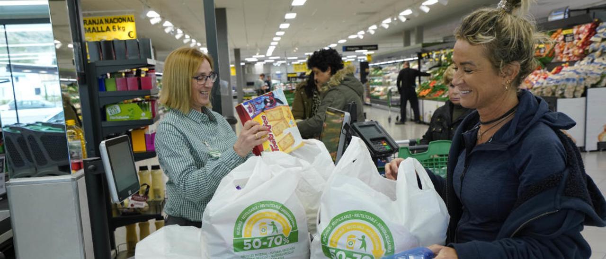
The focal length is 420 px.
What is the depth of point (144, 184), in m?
3.59
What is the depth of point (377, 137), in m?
1.96
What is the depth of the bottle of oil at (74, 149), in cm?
256.1
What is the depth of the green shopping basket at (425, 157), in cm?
229.9
